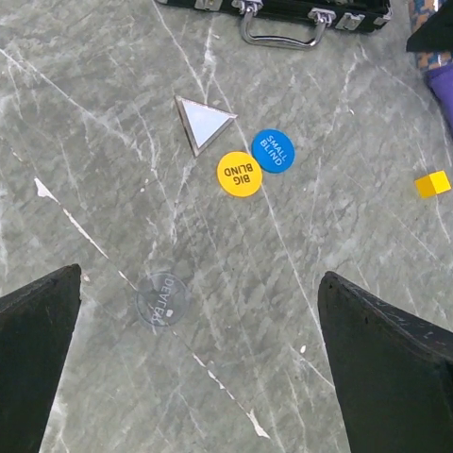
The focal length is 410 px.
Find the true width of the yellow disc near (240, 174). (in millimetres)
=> 49 millimetres or so.
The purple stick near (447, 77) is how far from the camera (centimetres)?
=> The purple stick near (447, 77) sits about 51.6 centimetres away.
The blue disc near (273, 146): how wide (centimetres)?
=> It measures about 5.0 centimetres.
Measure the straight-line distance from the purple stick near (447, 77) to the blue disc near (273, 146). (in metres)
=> Looks like 0.263 metres.
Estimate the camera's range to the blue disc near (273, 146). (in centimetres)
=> Looks like 45.0 centimetres.
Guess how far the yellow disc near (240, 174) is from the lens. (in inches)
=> Looks like 17.0 inches.
